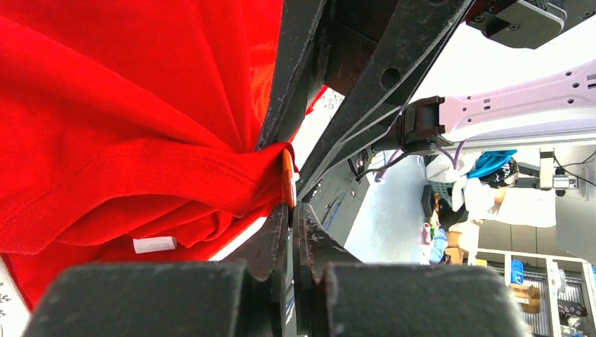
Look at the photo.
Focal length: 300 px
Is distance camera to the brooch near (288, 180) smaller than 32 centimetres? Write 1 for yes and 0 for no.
1
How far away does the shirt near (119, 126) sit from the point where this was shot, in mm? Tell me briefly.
The distance between the lens and the shirt near (119, 126) is 162 millimetres.
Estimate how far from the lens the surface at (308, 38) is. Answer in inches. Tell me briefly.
In camera coordinates, the surface at (308, 38) has a depth of 5.1 inches.
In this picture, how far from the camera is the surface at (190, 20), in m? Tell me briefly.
The surface at (190, 20) sits 0.210 metres from the camera.
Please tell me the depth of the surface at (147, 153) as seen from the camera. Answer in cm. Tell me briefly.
The surface at (147, 153) sits 14.2 centimetres from the camera.
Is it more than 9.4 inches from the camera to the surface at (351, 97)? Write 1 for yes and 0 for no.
0
